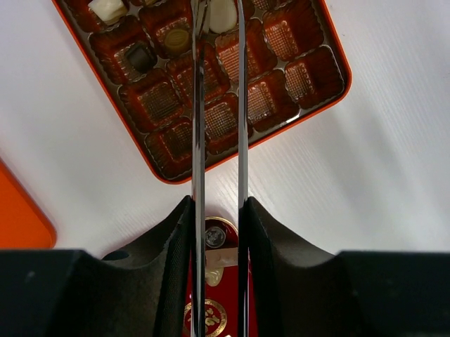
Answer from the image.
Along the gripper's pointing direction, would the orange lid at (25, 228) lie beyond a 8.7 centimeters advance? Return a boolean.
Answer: false
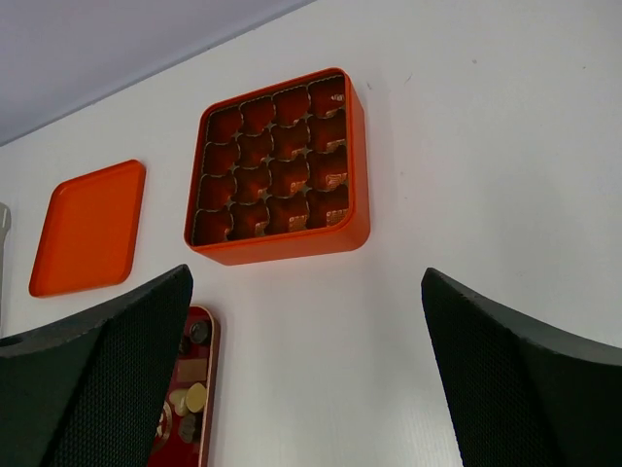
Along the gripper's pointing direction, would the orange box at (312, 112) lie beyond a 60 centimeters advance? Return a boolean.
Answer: false
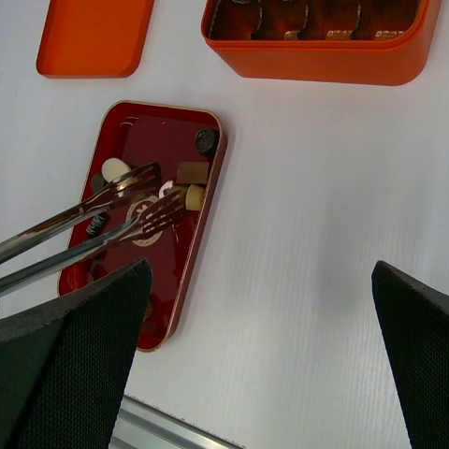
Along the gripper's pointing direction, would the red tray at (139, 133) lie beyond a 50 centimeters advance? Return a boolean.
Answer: false
